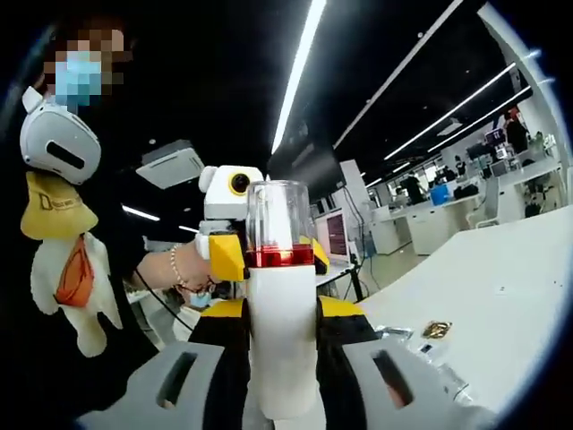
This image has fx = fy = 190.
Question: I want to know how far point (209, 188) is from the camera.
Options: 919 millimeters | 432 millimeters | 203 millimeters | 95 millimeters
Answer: 203 millimeters

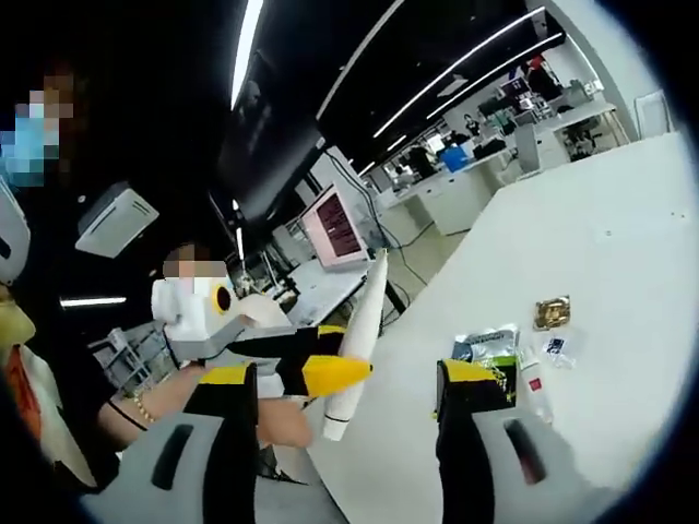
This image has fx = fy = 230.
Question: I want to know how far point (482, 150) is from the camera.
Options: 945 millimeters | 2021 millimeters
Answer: 2021 millimeters

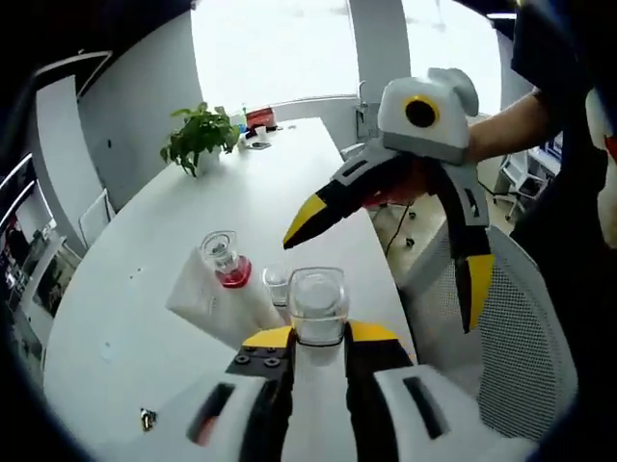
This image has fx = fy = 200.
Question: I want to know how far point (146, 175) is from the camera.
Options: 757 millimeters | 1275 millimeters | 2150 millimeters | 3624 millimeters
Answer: 2150 millimeters

